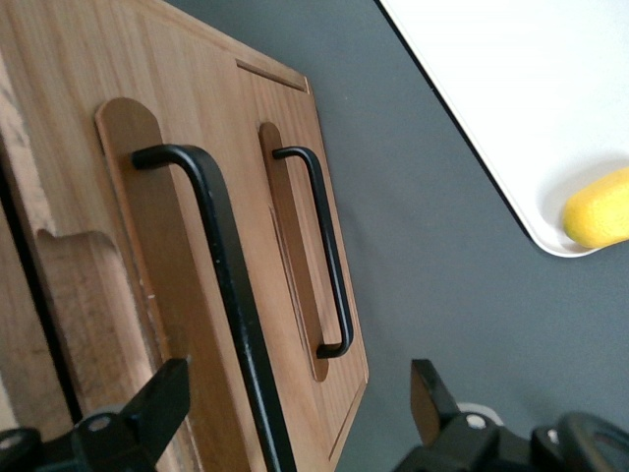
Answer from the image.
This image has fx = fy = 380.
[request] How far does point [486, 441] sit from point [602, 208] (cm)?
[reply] 28.4 cm.
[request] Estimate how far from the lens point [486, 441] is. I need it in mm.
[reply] 87 mm.
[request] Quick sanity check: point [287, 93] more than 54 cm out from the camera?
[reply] Nope.
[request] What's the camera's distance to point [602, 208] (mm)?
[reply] 293 mm.
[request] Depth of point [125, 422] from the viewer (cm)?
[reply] 10.6 cm.
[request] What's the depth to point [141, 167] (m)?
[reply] 0.144 m.
